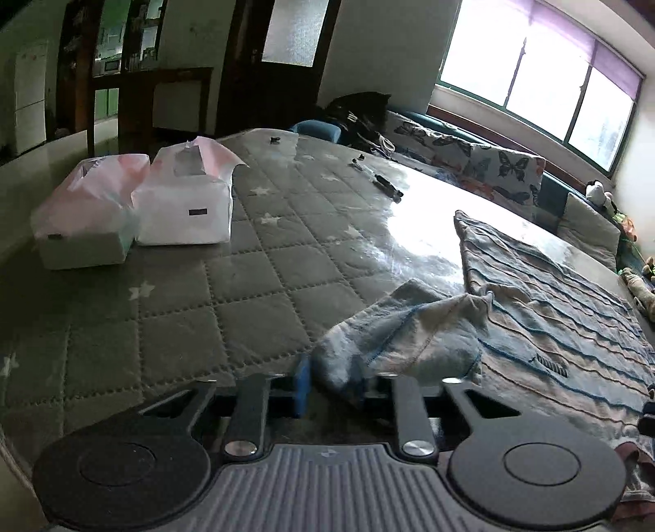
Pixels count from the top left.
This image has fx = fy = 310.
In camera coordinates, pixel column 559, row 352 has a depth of 238 millimeters.
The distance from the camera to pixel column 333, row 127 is 1372 millimeters.
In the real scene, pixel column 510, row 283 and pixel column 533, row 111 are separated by 2897 millimeters, point to point.
